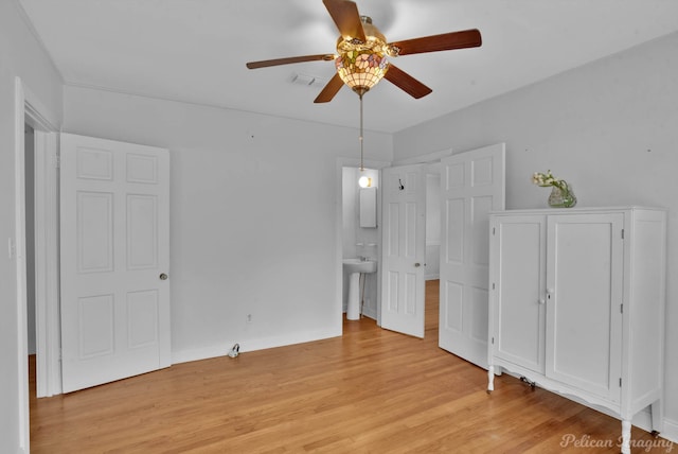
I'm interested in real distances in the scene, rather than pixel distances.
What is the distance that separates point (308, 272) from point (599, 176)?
304cm

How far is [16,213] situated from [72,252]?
116 cm

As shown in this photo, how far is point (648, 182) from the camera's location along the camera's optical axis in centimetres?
244

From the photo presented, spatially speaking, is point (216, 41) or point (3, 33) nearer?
point (3, 33)

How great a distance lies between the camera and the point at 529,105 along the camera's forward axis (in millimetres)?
3174

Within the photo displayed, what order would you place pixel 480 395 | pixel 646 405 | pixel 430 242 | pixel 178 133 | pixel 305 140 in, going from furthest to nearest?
1. pixel 430 242
2. pixel 305 140
3. pixel 178 133
4. pixel 480 395
5. pixel 646 405

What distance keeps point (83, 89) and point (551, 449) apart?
4.67m

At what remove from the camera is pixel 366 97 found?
344 centimetres

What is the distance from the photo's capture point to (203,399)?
9.29 ft

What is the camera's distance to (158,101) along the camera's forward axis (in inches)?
137

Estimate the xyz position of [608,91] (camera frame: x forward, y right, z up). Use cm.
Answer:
(265, 207, 104)

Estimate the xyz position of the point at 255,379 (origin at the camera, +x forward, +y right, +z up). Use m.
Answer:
(3.22, -0.78, -1.42)

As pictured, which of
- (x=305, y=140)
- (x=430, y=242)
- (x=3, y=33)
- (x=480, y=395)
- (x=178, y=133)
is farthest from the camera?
(x=430, y=242)

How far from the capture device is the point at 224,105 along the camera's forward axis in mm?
3699

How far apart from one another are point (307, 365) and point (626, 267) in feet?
9.13

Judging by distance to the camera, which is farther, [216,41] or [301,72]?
[301,72]

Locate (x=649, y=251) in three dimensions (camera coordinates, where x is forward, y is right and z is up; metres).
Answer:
(2.28, 2.06, -0.16)

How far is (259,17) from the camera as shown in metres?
2.13

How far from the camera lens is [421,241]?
431cm

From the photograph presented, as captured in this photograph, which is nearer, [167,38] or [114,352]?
[167,38]

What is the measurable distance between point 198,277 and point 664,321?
3.96 metres

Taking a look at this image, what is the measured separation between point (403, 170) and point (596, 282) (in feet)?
8.47

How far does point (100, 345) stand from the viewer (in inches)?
121
